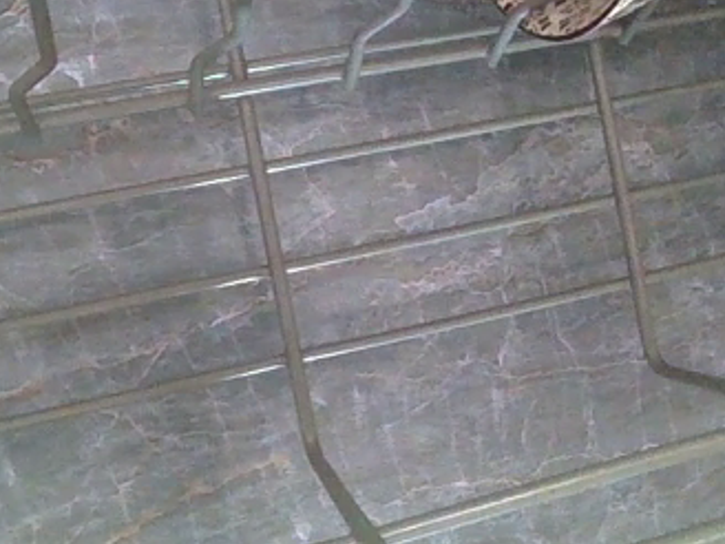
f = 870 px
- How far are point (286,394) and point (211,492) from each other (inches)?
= 1.5
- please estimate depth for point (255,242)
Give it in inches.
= 10.8
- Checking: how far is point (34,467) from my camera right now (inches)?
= 10.3
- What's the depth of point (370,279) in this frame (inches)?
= 11.2
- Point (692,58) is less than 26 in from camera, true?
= yes
